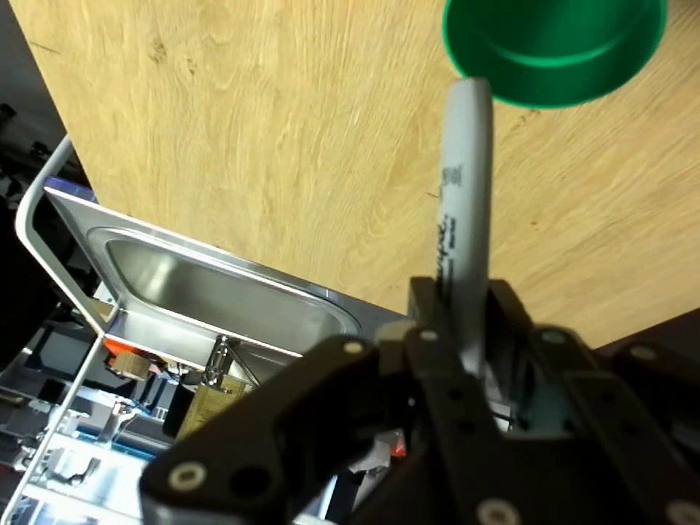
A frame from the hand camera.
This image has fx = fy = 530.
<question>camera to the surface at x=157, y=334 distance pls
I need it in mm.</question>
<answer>1237 mm</answer>
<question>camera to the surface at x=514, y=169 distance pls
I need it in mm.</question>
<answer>410 mm</answer>
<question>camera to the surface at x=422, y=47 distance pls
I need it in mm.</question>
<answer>339 mm</answer>
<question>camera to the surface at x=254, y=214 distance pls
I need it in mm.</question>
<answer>599 mm</answer>
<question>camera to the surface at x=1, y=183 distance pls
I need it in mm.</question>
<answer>3010 mm</answer>
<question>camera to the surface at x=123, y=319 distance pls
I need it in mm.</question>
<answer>1251 mm</answer>
